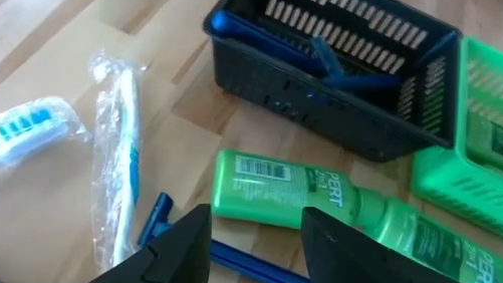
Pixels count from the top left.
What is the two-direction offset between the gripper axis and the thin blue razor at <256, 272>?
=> Right 0.5 centimeters, down 5.3 centimeters.
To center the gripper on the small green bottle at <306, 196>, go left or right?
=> Right.
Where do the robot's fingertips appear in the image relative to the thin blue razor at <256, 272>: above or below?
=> Above.
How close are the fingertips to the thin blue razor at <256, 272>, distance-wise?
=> Approx. 6.9 centimeters.
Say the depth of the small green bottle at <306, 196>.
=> Approx. 17.7 centimeters.
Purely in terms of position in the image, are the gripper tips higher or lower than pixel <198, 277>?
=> Higher.
